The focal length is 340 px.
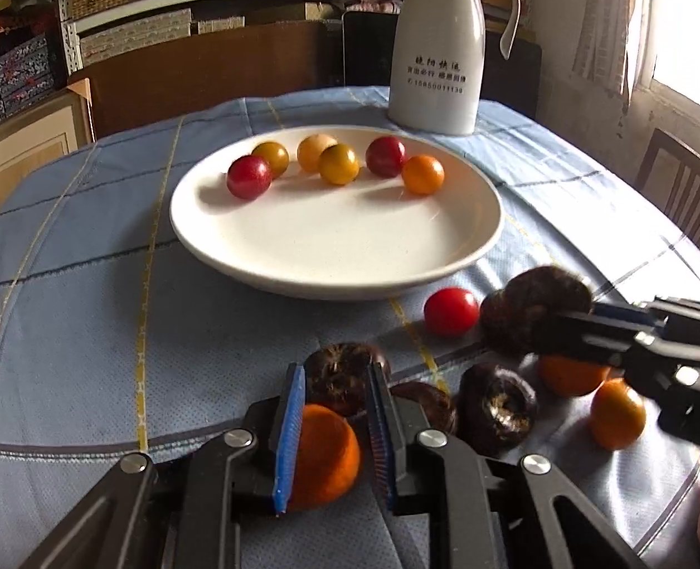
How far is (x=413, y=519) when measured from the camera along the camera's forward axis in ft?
0.397

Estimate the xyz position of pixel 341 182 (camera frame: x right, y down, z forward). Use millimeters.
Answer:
(-7, -90, 293)

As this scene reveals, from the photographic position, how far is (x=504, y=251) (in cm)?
26.0

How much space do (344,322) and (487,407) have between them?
9.5cm

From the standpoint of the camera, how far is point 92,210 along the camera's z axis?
0.930 feet

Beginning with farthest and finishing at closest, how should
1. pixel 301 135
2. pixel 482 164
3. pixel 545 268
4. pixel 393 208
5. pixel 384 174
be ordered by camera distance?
pixel 482 164, pixel 301 135, pixel 384 174, pixel 393 208, pixel 545 268

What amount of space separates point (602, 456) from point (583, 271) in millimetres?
168

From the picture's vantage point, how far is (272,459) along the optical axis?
0.240 ft

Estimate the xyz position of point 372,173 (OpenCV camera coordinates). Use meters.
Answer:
(0.023, -0.108, 0.323)

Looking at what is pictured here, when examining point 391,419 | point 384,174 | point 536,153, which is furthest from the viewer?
point 536,153

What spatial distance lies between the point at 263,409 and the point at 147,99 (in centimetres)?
117.4

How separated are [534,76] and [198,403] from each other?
168.7 cm

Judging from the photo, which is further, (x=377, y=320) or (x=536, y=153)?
(x=536, y=153)

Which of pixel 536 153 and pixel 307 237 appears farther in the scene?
pixel 536 153

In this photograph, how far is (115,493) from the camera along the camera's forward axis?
0.051 meters

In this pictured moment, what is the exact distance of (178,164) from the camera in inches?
14.05

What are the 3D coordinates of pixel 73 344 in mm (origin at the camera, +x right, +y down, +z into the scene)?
(-182, 39, 169)

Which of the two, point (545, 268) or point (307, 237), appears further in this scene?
point (307, 237)

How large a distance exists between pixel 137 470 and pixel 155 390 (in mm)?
114

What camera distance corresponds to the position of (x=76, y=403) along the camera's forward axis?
0.464 ft

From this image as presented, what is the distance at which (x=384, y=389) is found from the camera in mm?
102

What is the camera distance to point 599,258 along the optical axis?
0.263 metres

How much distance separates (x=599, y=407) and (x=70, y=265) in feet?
1.283
